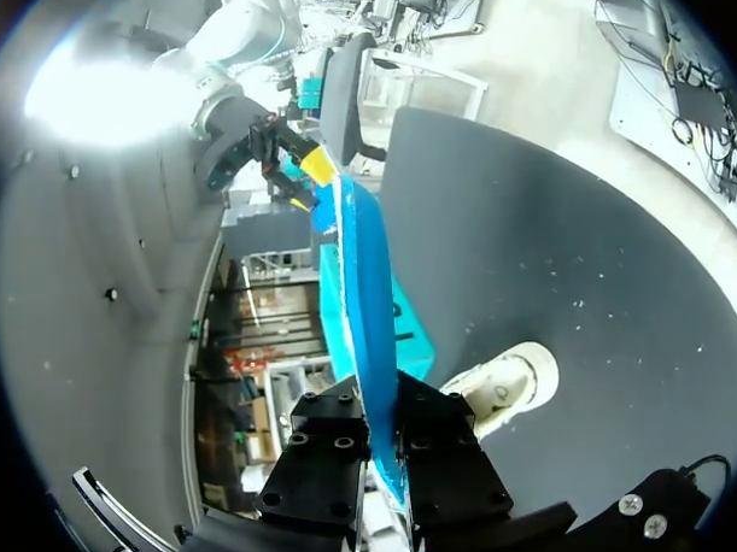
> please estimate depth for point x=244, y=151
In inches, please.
About 9.8 inches
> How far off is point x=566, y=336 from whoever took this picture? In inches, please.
About 7.8 inches
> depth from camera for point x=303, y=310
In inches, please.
About 159.6 inches
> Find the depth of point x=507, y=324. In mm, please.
About 283 millimeters
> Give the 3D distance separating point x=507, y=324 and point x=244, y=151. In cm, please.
About 38.4 centimeters
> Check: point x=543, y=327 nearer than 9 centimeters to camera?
Nope
